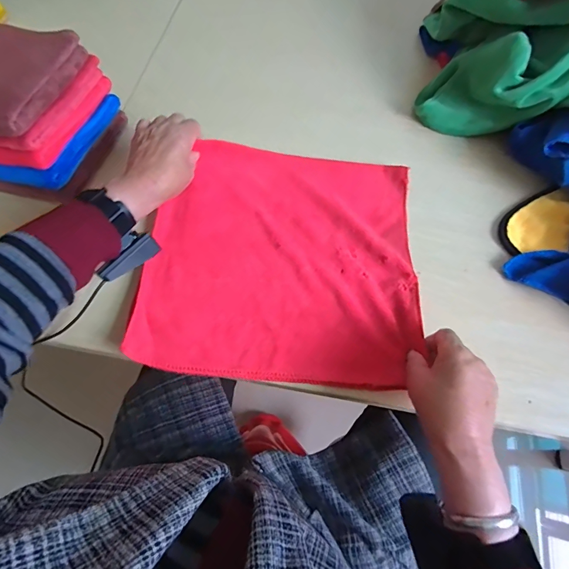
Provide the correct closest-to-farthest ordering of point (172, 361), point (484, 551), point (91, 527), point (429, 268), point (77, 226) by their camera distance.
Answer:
1. point (91, 527)
2. point (484, 551)
3. point (77, 226)
4. point (172, 361)
5. point (429, 268)

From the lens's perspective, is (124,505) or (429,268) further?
(429,268)

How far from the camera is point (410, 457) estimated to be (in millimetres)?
464

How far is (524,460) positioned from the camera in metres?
1.207

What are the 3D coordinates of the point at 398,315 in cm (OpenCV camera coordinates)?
(12.9, 3.6, 40.8)

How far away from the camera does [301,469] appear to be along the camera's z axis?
472 mm

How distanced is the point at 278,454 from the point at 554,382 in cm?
33.9

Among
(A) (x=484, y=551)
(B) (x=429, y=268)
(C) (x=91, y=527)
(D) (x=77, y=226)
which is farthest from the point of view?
(B) (x=429, y=268)

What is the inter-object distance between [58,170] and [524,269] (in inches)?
23.04

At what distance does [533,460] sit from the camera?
46.71 inches

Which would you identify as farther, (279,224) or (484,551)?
(279,224)

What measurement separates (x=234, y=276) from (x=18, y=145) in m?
0.276

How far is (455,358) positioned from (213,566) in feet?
0.804

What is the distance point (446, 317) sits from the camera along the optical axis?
413 millimetres

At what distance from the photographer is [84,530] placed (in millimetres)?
191

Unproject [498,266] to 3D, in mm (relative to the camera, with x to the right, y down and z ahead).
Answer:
(268, -22, 449)

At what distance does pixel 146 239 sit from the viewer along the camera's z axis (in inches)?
15.95

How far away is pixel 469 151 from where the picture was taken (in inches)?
21.67

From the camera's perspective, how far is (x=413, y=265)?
0.438m

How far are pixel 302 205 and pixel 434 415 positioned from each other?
29.6 centimetres

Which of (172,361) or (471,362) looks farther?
(172,361)

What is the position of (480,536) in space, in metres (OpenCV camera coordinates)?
(0.142, 0.182, 0.259)

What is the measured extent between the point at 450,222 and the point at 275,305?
0.268m
